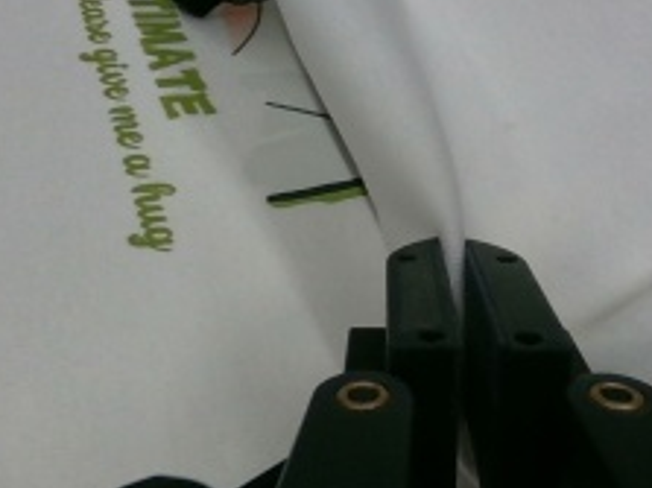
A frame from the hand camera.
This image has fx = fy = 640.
Q: Tell me the distance from the viewpoint to the surface at [480, 39].
A: 0.17 meters
Q: I want to know how far the surface at [95, 214] is from the camera.
A: 0.14 meters
Q: Work out how far the surface at [597, 261] is from the camera's viewpoint.
A: 0.11 meters
Q: Which is nearest the camera out of the surface at [574, 474] and the surface at [214, 138]?
A: the surface at [574, 474]
Q: nearer the camera? the surface at [261, 299] or the surface at [197, 238]
A: the surface at [261, 299]
Q: How far off is the surface at [574, 474] from the surface at [597, 261]?
A: 0.06 meters
Q: Q: distance between the surface at [480, 39] and the surface at [214, 138]?
A: 0.08 meters
